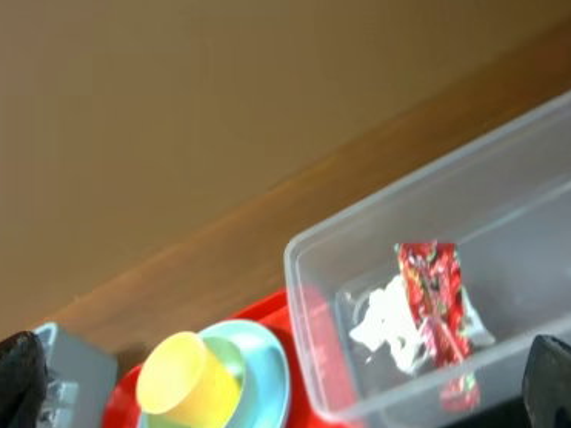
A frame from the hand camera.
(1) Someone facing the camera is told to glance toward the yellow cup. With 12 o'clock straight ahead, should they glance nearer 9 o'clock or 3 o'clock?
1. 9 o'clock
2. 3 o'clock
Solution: 2. 3 o'clock
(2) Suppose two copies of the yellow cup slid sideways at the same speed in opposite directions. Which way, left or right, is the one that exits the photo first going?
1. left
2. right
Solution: 1. left
